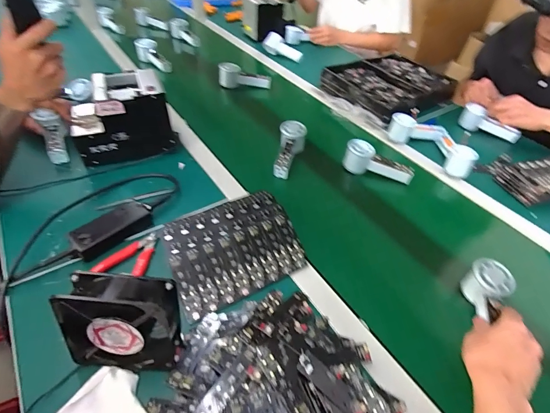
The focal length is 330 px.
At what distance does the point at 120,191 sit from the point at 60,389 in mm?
350

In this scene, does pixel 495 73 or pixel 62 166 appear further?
pixel 495 73

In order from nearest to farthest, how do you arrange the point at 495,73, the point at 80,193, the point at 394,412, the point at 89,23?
the point at 394,412, the point at 80,193, the point at 495,73, the point at 89,23

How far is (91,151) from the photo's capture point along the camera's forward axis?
70.7cm

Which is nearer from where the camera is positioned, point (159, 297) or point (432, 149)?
point (159, 297)

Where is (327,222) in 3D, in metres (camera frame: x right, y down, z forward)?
(0.123, 0.035, 0.758)

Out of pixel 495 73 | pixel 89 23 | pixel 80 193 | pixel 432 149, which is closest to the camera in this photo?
pixel 80 193

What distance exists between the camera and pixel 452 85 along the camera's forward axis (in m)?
1.020

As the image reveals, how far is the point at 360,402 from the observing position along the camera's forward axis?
40.9cm

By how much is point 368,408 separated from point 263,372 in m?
0.131

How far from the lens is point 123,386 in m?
0.418

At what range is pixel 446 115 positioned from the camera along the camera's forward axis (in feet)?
3.104

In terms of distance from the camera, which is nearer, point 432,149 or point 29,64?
point 29,64

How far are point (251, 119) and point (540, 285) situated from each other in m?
0.937

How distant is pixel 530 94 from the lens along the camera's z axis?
0.952m

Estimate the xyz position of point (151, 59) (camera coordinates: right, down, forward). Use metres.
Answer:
(-0.424, -0.516, 1.150)

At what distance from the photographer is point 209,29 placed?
1531 millimetres

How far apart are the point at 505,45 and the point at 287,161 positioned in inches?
30.43

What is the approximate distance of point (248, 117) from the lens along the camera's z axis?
115.8cm

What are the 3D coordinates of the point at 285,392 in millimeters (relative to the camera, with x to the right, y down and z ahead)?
(14, 210, 398)

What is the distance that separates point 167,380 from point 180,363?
0.070 feet

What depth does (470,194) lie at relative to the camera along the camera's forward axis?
0.744 m

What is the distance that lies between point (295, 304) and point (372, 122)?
61.8cm
